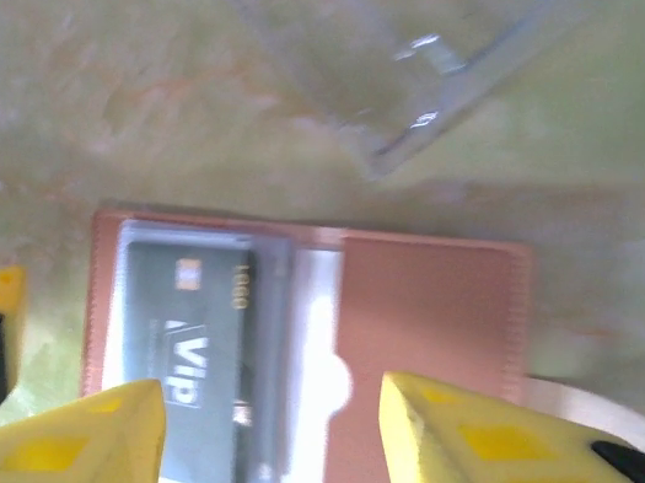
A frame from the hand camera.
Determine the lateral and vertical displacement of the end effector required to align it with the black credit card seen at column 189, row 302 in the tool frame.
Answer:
left 2.8 centimetres and down 3.1 centimetres
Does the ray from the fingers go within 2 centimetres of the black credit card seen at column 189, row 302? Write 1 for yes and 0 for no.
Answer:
0
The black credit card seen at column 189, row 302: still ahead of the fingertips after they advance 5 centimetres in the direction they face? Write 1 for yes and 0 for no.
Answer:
1
